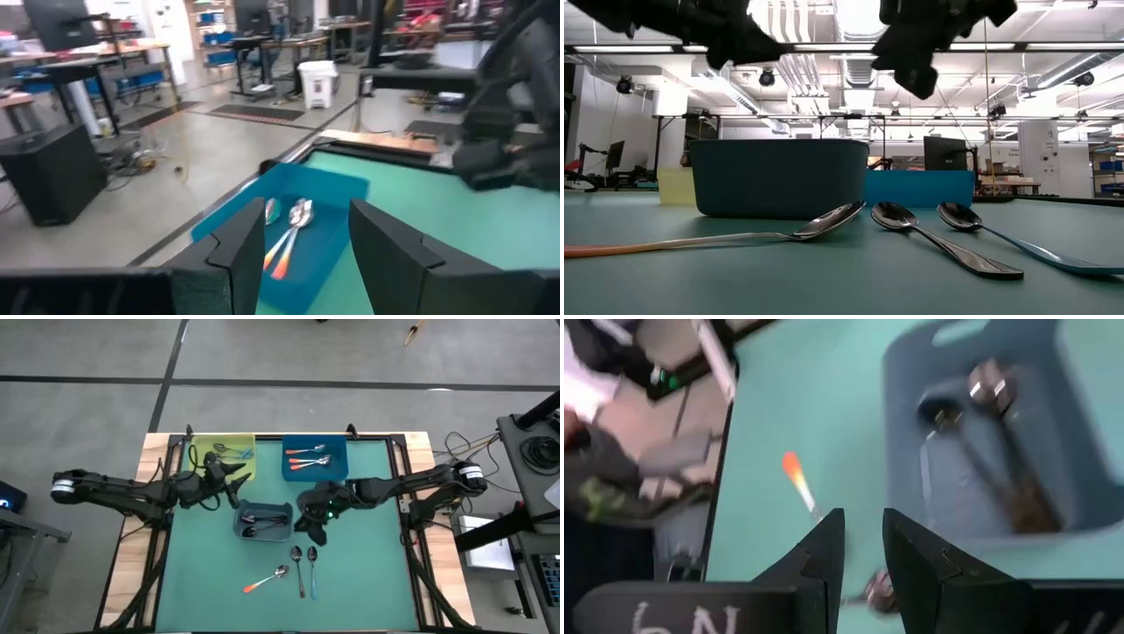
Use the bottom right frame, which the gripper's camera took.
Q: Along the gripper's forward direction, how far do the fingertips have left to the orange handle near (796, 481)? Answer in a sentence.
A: Measured along the approach axis, the fingertips are short of the orange handle near (796, 481) by 24.0cm.
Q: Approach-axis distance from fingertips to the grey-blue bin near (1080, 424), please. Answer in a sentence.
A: Counting only the direction the gripper points, the grey-blue bin near (1080, 424) is ahead of the jaw tips by 11.1cm.
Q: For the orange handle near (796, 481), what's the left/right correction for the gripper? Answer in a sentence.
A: With respect to the gripper tips, the lateral displacement of the orange handle near (796, 481) is 6.9cm left.
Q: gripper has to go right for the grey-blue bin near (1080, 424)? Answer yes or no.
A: Yes
